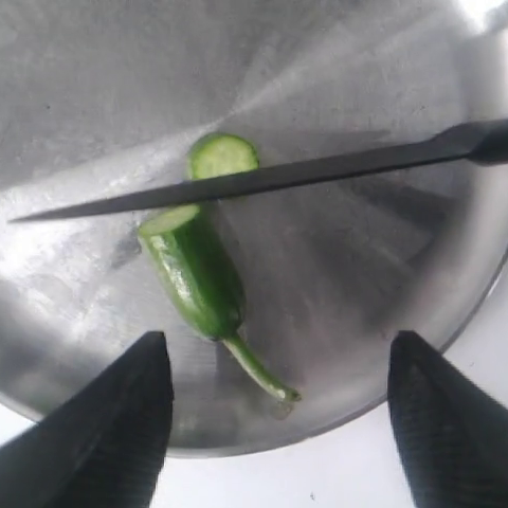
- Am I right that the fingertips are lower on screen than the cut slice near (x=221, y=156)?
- yep
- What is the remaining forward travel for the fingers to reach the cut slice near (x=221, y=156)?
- approximately 0.094 m
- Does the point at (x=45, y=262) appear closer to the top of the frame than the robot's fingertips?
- yep
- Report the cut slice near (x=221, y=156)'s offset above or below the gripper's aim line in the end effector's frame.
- up 0.029 m
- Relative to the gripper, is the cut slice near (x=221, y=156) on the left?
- yep
